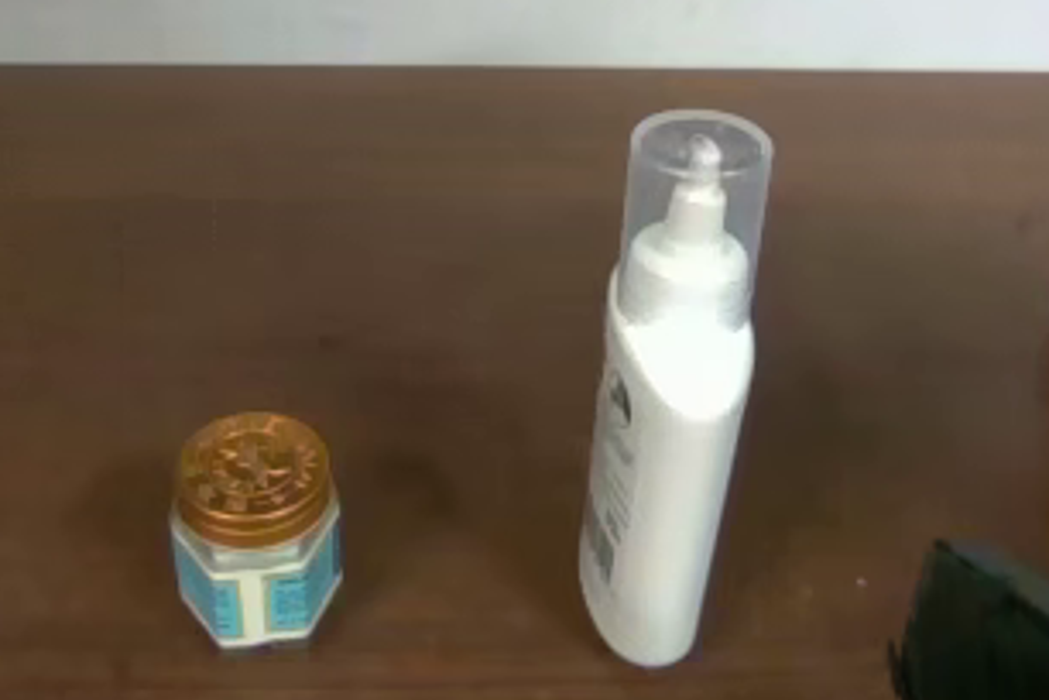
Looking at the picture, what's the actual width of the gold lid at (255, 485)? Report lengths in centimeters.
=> 3.8 cm, roughly.
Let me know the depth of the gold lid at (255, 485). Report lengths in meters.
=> The gold lid at (255, 485) sits about 0.274 m away.
